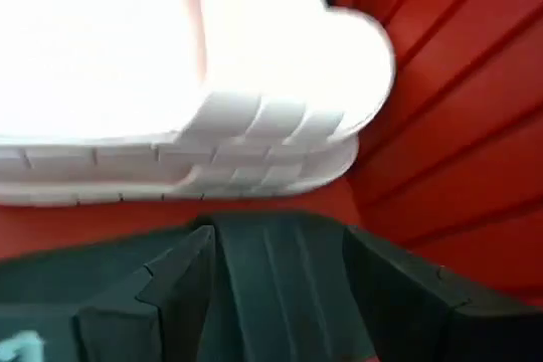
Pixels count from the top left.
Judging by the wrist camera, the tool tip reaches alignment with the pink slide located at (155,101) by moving up.
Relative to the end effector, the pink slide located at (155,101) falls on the left.
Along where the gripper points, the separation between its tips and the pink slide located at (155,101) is five centimetres.
